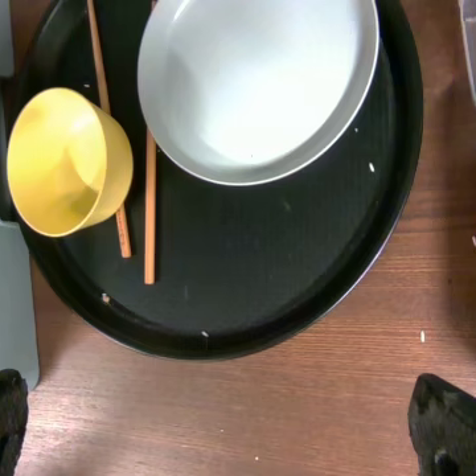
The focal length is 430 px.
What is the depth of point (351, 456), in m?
0.314
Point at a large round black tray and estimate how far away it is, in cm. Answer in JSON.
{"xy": [270, 246], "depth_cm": 33.1}
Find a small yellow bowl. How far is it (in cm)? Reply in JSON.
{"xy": [70, 160], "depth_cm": 40.1}
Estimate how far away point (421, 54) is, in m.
0.291
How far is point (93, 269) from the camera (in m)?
0.399
